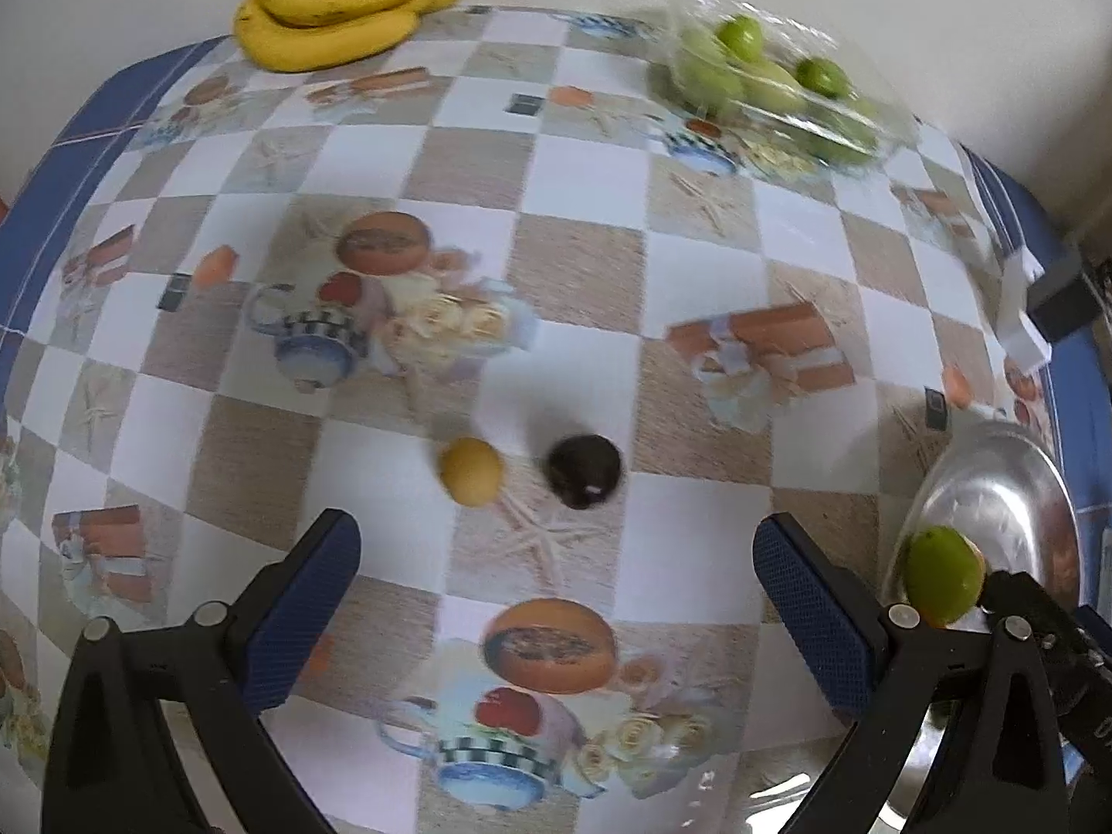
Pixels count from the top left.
Given a maximum jaw aperture of 1 cm, is the small round yellow-brown fruit at x=469, y=466 narrow enough to be grasped between the jaws?
A) No
B) Yes
A
Horizontally in the photo, is the path from the yellow fruit at x=272, y=44 to the small round yellow-brown fruit at x=469, y=466 to the right or to the left?
A) left
B) right
B
with the green oval fruit at x=739, y=34 as reference, is the small round yellow-brown fruit at x=469, y=466 up or down in the image
A) down
B) up
A
Seen in the photo, is the green oval fruit at x=739, y=34 positioned left or right of the yellow fruit at x=272, y=44?
A) left
B) right
B
The small round yellow-brown fruit at x=469, y=466 is the goal: which vertical direction on screen gets the yellow fruit at x=272, y=44 there?
A) down
B) up
A
Does sliding the small round yellow-brown fruit at x=469, y=466 across to the yellow fruit at x=272, y=44 bring it closer to the camera or take it farther from the camera?
A) farther
B) closer
A
Hey, can you tell me whether the green oval fruit at x=739, y=34 is closer to the camera or farther from it than the small round yellow-brown fruit at x=469, y=466?
A) closer
B) farther
B
